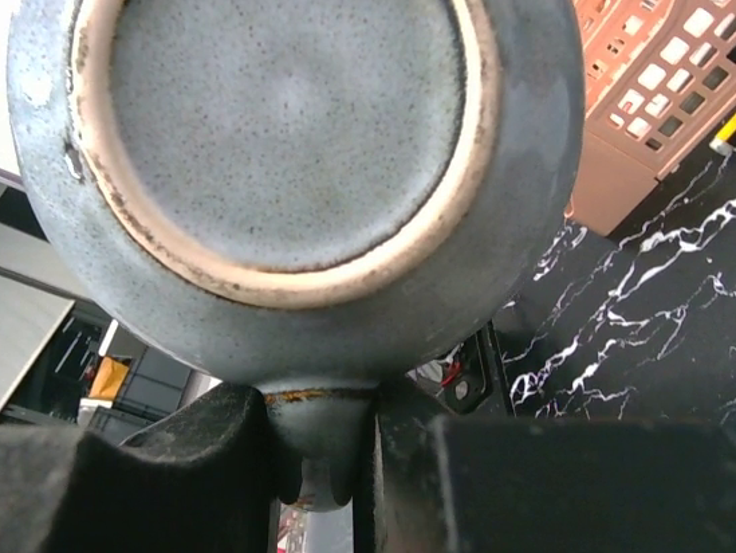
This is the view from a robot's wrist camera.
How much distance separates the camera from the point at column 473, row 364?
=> 57.4 cm
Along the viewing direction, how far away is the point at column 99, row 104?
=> 7.1 cm
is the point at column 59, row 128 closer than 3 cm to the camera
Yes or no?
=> No
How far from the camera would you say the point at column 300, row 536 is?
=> 86.8 cm
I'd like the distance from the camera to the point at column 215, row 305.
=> 7.9 cm
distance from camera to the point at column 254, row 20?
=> 6.9 cm
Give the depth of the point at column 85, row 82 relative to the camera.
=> 7.0 cm
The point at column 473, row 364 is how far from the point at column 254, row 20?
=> 53.7 cm
